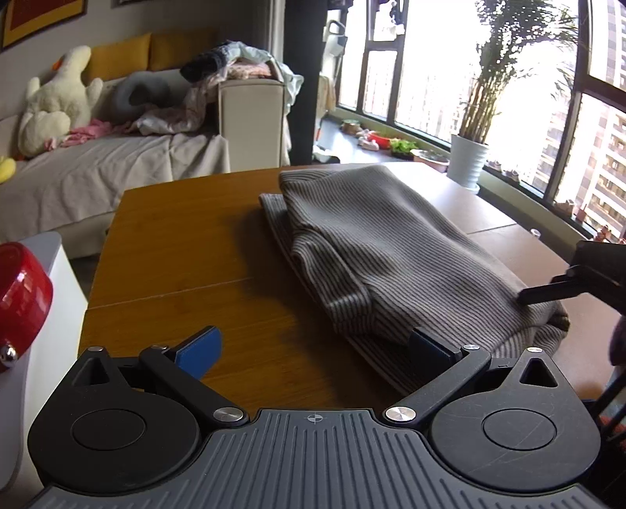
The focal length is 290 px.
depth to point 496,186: 187.3 centimetres
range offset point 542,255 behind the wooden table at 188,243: 4.9 centimetres
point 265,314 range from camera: 21.5 centimetres
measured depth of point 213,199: 36.6 centimetres
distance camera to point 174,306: 21.0 centimetres
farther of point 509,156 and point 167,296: point 509,156
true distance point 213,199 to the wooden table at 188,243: 10.7 centimetres
